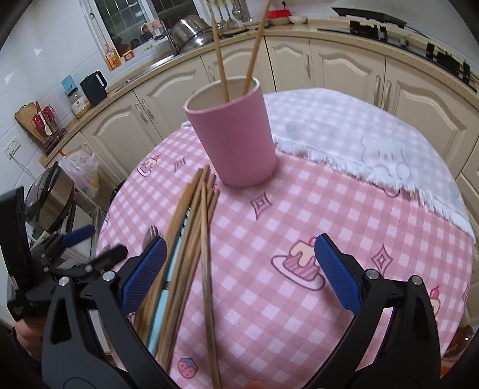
(1) With the gripper camera view in mind, would the pink cup be wider than 0.03 metres?
A) No B) Yes
Solution: B) Yes
(2) On the screen, to get to the pink cup, which vertical direction does the pink-and-white checked cloth seen at (280, 318) need to take?
A) up B) down
Solution: A) up
